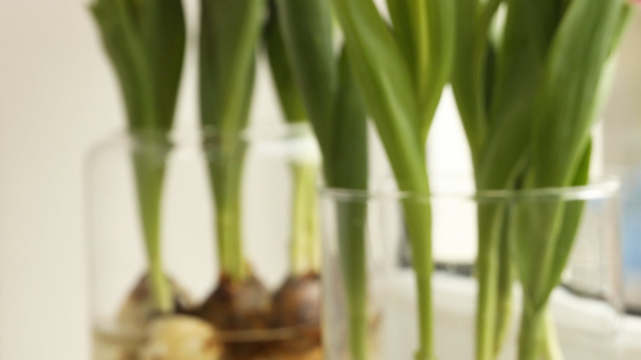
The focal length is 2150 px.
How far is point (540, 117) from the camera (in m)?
1.017
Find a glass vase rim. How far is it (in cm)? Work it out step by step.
Pixel: (472, 195)
Edge pixels: (324, 192), (618, 192)
Span in pixels = 618 - 324 = 294 px
Physical span: about 14.5 cm
Distance = focal length * physical span / span in pixels = 2150 * 14.5 / 294 = 106.0 cm
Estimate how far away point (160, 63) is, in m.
1.247
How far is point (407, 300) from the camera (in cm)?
105.4
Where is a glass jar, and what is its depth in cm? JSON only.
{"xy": [471, 356], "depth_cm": 103.7}
